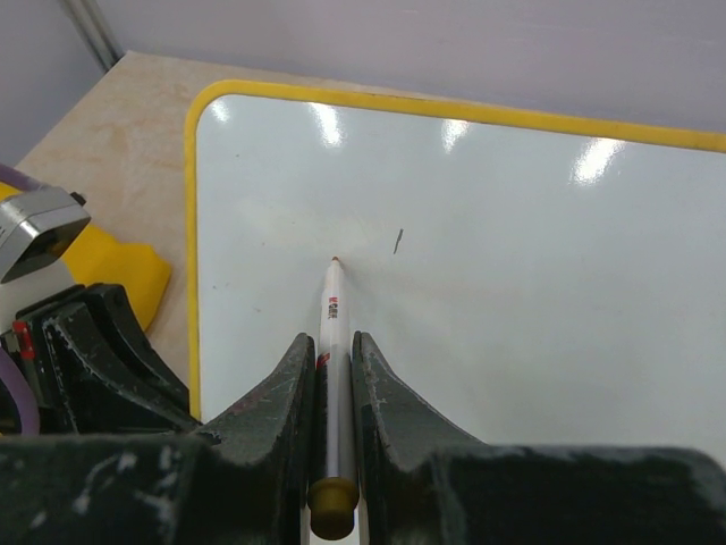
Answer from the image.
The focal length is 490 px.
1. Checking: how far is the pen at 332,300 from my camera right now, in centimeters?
17.2 centimeters
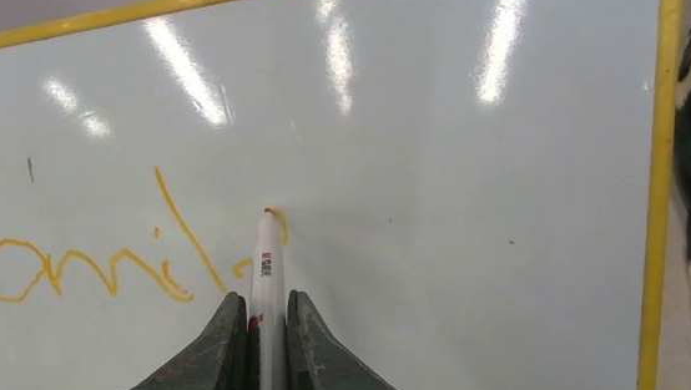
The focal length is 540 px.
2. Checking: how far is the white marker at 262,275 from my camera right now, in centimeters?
15.8 centimeters
